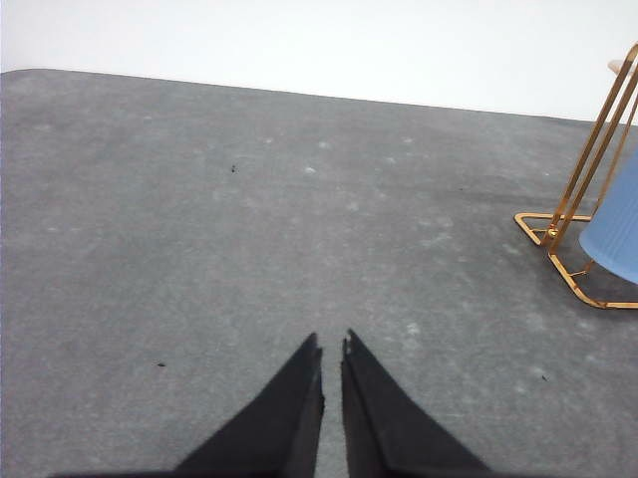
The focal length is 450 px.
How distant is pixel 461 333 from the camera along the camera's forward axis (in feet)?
0.972

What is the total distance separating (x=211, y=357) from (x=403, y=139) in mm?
413

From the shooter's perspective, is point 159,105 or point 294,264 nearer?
point 294,264

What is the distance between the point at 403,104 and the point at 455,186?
0.283 m

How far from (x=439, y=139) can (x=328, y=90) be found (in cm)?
20.3

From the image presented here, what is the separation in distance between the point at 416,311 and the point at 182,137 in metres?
0.342

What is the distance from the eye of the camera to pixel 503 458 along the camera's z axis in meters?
0.225

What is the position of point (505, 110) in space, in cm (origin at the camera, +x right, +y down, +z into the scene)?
(27.7, -20.5, 72.5)

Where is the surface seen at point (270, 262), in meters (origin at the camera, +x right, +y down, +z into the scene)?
(-0.046, 0.018, 0.335)

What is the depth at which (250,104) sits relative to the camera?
0.633m

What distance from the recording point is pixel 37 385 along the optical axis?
22.9 centimetres

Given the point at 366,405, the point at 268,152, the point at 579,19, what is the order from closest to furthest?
the point at 366,405
the point at 268,152
the point at 579,19

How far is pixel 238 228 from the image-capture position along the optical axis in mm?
368

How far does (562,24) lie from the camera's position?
0.655m

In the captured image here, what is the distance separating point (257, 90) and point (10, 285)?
1.604 ft

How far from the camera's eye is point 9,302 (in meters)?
0.273

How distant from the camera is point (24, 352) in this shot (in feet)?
0.802

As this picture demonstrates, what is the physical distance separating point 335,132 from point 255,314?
1.135 feet

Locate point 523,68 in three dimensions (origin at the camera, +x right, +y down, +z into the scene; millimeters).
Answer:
(290, -258, 689)

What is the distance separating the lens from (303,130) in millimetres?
571

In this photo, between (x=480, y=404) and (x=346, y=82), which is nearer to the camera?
(x=480, y=404)

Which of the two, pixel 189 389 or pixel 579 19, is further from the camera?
pixel 579 19

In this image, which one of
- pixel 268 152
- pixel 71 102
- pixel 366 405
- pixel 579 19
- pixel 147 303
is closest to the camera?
pixel 366 405
